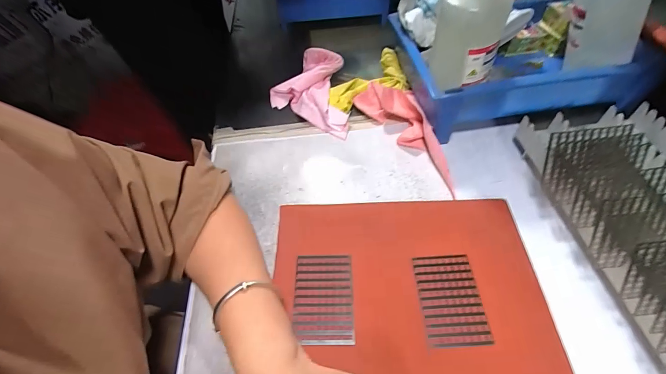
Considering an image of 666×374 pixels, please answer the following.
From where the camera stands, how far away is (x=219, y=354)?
0.293m

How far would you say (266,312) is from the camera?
0.845 feet

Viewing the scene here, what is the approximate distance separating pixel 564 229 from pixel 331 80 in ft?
1.300

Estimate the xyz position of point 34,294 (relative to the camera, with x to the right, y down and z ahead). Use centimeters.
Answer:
(-14.4, 5.2, 15.6)

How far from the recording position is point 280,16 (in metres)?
0.697

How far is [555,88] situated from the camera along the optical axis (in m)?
0.390

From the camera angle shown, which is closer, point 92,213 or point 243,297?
point 92,213

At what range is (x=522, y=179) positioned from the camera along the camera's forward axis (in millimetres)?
402

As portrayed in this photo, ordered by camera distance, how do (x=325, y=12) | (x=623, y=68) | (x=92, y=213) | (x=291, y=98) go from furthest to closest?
(x=325, y=12), (x=291, y=98), (x=623, y=68), (x=92, y=213)

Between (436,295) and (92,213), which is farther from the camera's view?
(436,295)

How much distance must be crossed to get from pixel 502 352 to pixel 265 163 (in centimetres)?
33.0

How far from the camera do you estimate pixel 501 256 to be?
1.067 ft

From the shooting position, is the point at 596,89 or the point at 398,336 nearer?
the point at 398,336

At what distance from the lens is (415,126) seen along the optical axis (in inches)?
17.26

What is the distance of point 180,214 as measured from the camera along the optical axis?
28.7 cm

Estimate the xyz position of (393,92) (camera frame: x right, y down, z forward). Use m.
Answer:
(0.086, -0.135, 0.459)

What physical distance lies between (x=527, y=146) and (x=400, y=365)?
29.7cm

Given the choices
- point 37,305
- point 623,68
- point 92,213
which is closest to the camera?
point 37,305

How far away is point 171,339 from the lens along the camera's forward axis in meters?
0.346

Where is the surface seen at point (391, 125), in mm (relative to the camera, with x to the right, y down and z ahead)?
(84, -88, 464)

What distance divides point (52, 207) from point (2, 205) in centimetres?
2.0

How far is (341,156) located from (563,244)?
27.2 cm

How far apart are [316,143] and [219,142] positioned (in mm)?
143
